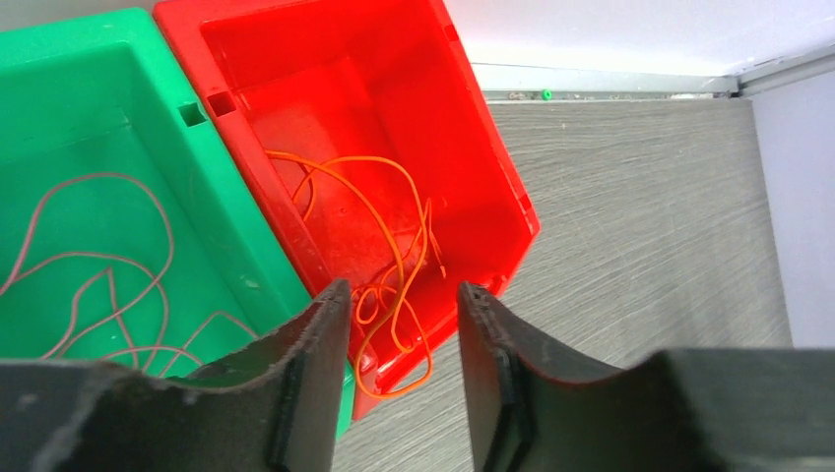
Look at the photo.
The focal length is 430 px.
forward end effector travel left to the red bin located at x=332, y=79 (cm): 13.8
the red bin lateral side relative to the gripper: left
